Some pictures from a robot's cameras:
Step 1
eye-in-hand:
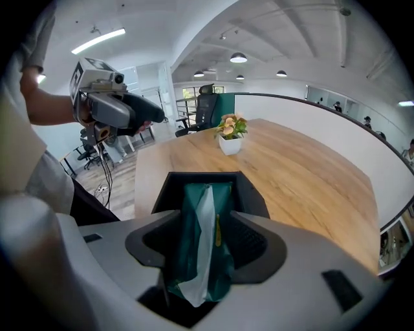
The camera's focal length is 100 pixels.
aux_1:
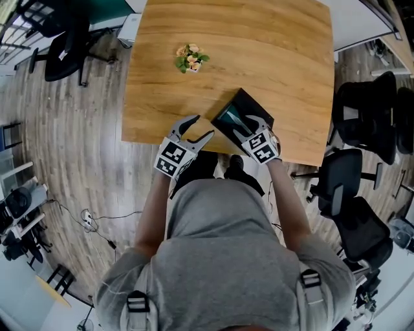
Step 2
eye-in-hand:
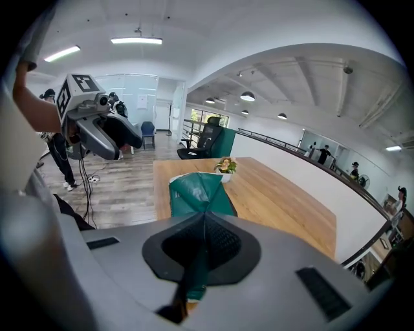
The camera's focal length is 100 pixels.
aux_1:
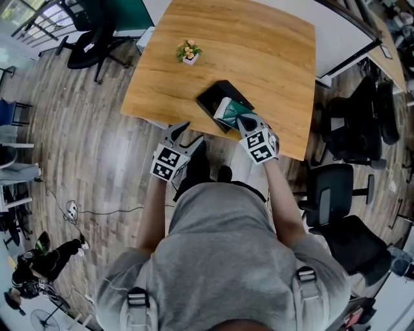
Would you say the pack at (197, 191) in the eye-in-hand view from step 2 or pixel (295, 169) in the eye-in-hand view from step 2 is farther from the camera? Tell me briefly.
Pixel (295, 169) in the eye-in-hand view from step 2 is the more distant one.
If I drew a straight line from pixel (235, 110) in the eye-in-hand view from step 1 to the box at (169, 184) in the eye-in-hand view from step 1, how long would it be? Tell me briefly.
Roughly 118.9 centimeters in a straight line.
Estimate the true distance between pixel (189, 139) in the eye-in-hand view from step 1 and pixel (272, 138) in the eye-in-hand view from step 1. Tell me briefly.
It's about 44.7 centimeters.
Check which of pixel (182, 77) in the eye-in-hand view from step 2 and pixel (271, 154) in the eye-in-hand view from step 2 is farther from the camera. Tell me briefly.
I'd go with pixel (182, 77) in the eye-in-hand view from step 2.
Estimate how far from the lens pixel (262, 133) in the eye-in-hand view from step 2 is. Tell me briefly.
Roughly 559.0 centimeters.
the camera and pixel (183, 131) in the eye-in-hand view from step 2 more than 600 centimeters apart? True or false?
false
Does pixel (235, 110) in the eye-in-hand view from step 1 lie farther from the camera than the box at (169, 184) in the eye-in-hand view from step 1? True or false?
true
